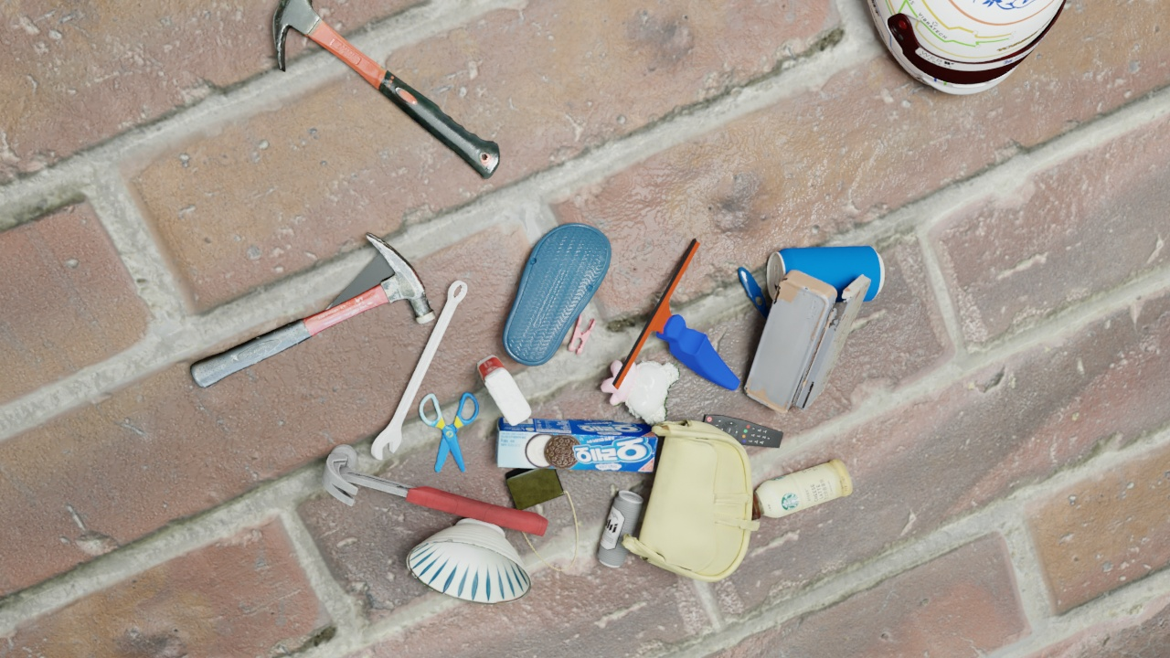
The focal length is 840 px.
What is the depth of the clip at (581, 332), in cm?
118.3
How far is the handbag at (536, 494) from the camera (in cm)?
123.2
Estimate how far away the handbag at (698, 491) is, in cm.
118.9
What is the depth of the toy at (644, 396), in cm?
119.3
